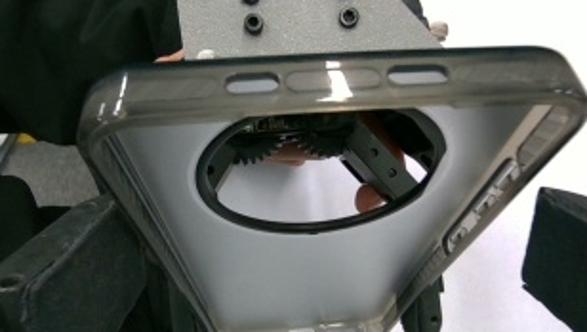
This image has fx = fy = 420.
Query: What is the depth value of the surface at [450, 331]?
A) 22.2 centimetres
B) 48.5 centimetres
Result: A) 22.2 centimetres
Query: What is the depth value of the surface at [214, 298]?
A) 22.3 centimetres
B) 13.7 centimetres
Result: B) 13.7 centimetres
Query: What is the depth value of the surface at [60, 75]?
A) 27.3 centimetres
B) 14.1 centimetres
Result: A) 27.3 centimetres
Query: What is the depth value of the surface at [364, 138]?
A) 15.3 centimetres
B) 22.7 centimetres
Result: A) 15.3 centimetres
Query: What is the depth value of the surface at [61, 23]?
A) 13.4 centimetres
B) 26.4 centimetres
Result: B) 26.4 centimetres
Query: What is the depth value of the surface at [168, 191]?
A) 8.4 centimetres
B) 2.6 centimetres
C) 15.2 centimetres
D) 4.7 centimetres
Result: A) 8.4 centimetres
